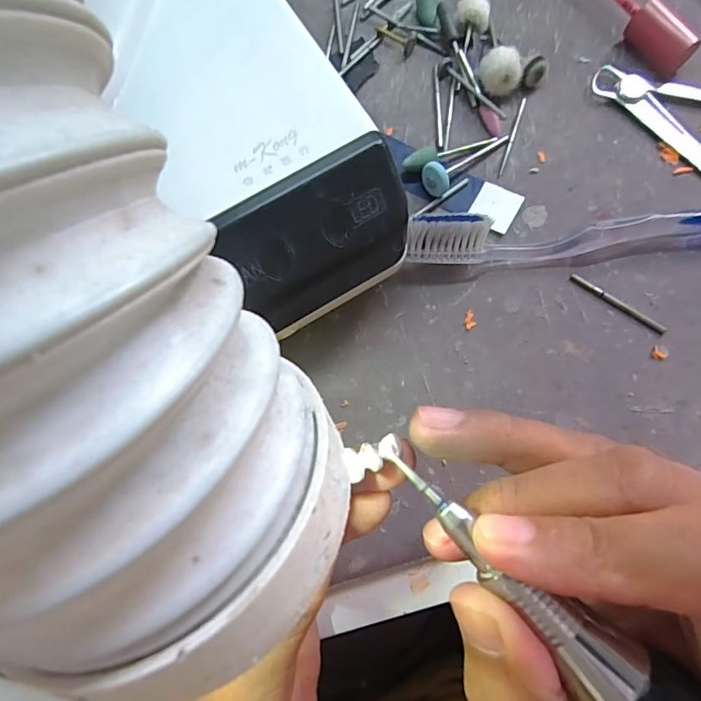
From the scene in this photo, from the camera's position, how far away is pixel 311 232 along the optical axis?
0.508 ft

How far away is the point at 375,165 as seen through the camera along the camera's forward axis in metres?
0.15

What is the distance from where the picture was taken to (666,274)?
0.21 meters

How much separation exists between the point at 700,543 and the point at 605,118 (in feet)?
0.70

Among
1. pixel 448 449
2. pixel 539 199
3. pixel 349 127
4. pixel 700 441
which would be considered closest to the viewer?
pixel 448 449

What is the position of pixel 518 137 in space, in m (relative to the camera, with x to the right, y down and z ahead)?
(0.077, -0.097, 0.231)

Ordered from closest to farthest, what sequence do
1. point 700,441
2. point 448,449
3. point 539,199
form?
point 448,449, point 700,441, point 539,199

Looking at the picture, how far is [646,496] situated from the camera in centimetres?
10.1

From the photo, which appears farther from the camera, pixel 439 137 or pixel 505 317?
pixel 439 137

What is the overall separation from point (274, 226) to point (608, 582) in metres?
0.12

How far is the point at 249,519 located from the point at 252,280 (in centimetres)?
10.4

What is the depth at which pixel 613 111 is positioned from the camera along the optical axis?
235mm

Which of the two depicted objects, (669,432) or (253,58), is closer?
(253,58)

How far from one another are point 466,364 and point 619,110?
14.4 cm

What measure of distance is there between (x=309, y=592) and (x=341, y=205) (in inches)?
4.67

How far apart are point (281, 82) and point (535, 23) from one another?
0.16 metres

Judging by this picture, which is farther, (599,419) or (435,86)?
(435,86)

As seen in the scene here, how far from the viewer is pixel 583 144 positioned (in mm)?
230

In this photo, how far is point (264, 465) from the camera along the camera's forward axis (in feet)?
0.21

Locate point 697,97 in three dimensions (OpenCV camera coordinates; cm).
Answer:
(16.0, -11.6, 23.3)

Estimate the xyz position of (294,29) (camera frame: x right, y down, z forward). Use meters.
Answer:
(-0.019, -0.106, 0.167)

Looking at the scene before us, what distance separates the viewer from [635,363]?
20.3 cm

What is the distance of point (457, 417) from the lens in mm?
122
